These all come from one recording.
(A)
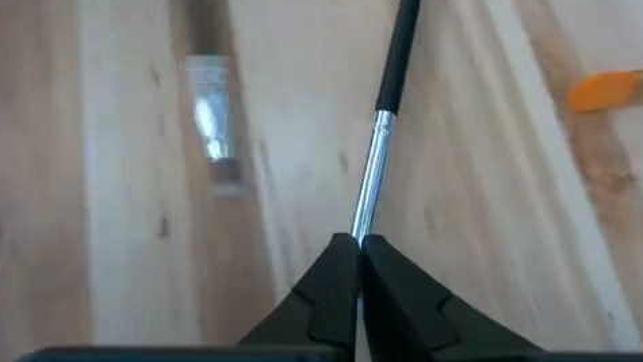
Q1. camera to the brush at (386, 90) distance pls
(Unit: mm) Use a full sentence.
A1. As far as I can tell, the brush at (386, 90) is 109 mm from the camera.

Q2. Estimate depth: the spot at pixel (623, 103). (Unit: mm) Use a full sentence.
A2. Looking through the camera, the spot at pixel (623, 103) is about 114 mm away.

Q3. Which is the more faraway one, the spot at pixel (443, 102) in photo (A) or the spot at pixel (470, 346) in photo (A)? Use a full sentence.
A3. Seen from the camera, of the spot at pixel (443, 102) in photo (A) and the spot at pixel (470, 346) in photo (A) the further one is the spot at pixel (443, 102) in photo (A).

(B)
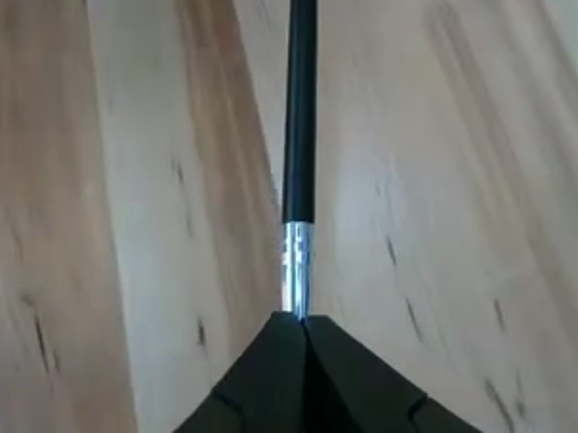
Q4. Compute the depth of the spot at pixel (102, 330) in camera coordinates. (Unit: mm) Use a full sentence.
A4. Looking through the camera, the spot at pixel (102, 330) is about 151 mm away.

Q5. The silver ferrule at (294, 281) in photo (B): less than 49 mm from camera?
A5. no

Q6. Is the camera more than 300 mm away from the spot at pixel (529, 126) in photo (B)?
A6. no

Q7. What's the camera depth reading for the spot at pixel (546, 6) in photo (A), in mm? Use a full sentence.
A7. The camera depth at the spot at pixel (546, 6) in photo (A) is 121 mm.

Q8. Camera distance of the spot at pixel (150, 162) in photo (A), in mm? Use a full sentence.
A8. As far as I can tell, the spot at pixel (150, 162) in photo (A) is 103 mm from the camera.

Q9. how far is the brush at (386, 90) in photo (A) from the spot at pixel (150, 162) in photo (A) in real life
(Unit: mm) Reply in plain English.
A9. Straight-line distance, the spot at pixel (150, 162) in photo (A) to the brush at (386, 90) in photo (A): 59 mm.

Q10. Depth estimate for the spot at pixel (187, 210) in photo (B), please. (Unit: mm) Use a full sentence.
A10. In camera coordinates, the spot at pixel (187, 210) in photo (B) has a depth of 160 mm.

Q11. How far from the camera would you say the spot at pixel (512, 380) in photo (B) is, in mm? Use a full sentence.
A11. Looking through the camera, the spot at pixel (512, 380) in photo (B) is about 135 mm away.

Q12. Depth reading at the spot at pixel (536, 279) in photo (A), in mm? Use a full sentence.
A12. The estimated depth of the spot at pixel (536, 279) in photo (A) from the camera is 101 mm.

